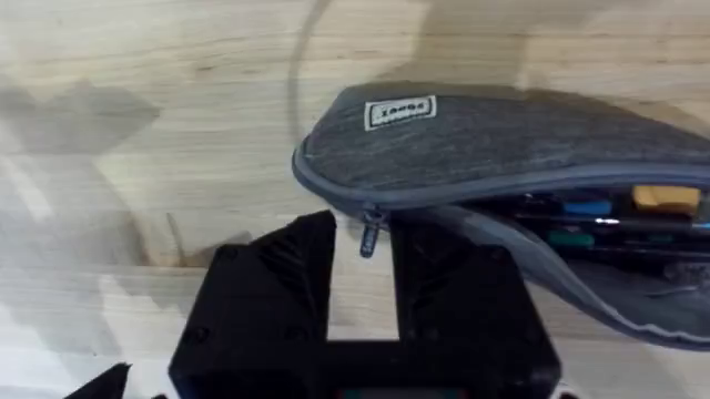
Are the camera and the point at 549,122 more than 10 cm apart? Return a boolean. True
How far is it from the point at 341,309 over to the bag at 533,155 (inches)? It's about 7.5 in.
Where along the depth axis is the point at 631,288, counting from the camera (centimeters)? Close to 22.4 cm.
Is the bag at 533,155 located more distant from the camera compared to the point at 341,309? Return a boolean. False
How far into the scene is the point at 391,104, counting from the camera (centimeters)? About 21.2 cm from the camera.
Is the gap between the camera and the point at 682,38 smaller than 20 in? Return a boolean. True
